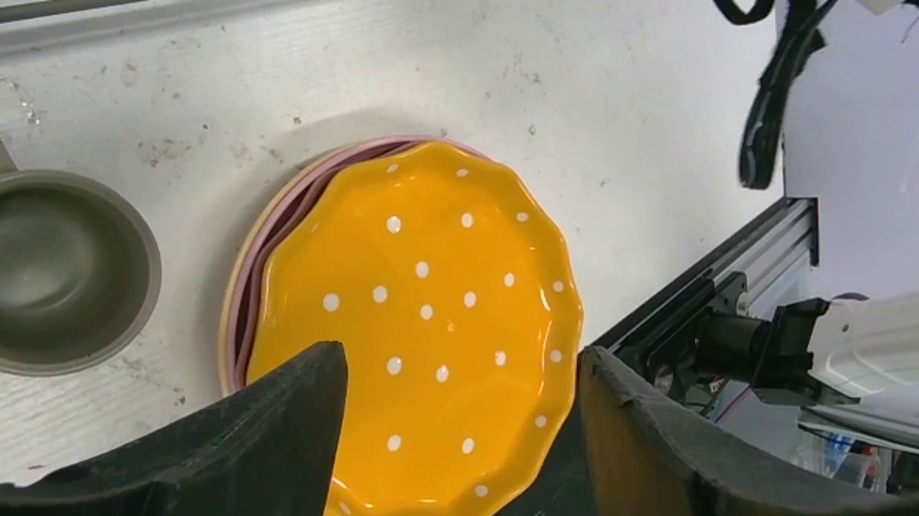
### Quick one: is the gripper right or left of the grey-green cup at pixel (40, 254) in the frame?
right

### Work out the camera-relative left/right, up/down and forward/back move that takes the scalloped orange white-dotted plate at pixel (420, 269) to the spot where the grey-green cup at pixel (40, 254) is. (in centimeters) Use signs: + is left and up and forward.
(+13.4, +0.4, -8.3)

